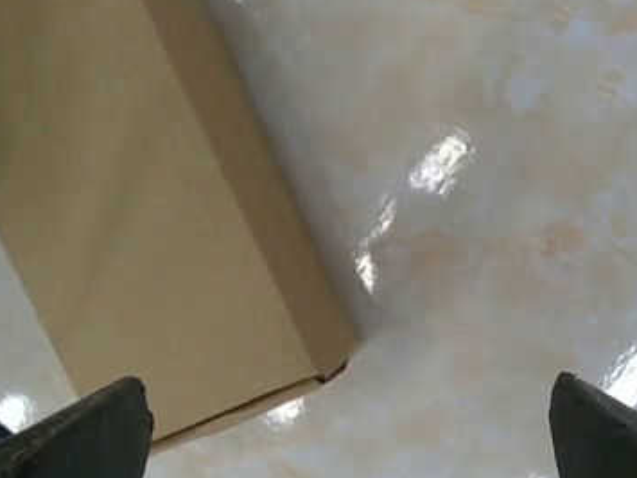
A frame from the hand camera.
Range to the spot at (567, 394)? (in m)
0.129 metres.
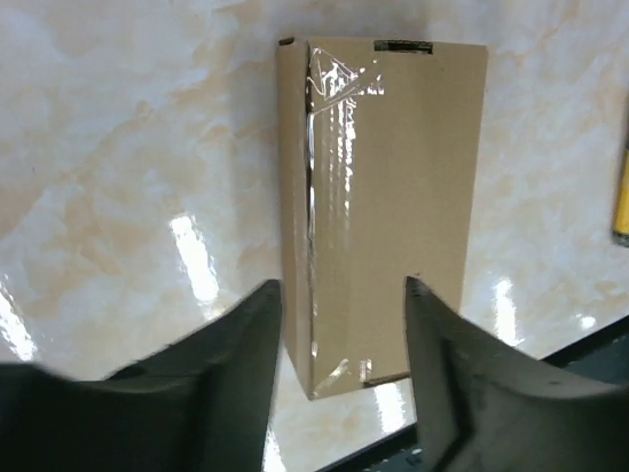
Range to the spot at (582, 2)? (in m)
0.283 metres.
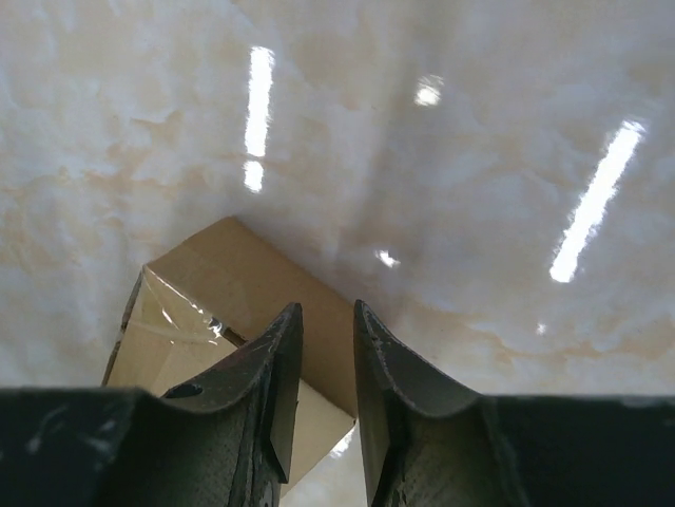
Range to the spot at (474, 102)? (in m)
0.138 metres.
